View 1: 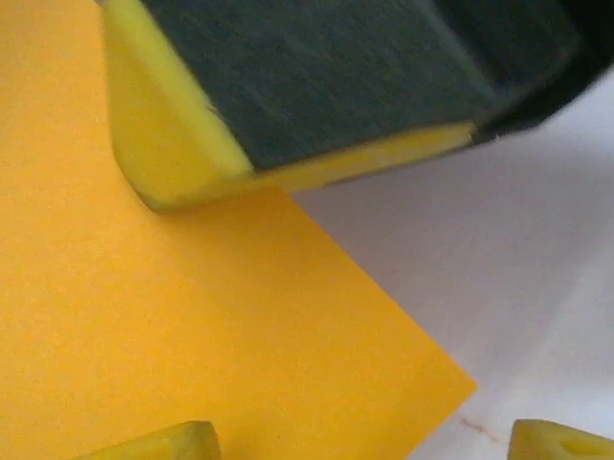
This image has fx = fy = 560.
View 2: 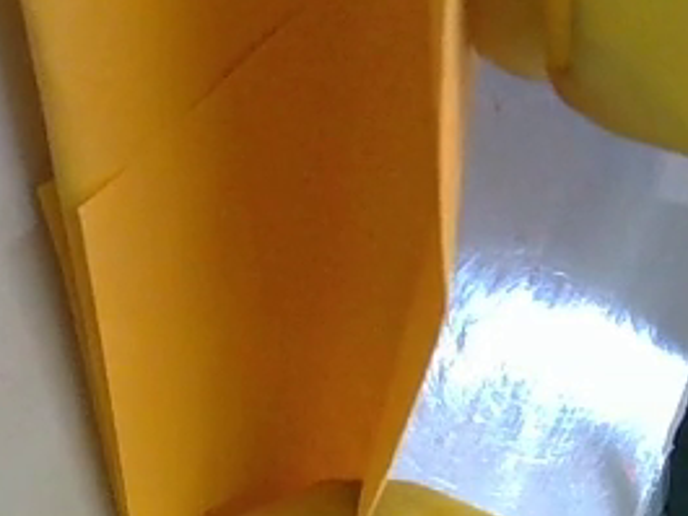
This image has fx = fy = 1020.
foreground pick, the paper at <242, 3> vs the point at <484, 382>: The paper at <242, 3>
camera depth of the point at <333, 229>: 7.9 cm
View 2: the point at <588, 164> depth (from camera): 16.7 cm
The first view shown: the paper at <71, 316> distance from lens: 10.9 cm
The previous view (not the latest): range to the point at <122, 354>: 10.8 cm
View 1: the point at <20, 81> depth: 11.4 cm
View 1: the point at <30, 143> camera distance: 11.2 cm
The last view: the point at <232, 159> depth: 7.3 cm
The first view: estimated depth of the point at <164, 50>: 7.8 cm
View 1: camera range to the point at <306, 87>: 7.3 cm
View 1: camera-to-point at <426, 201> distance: 16.7 cm
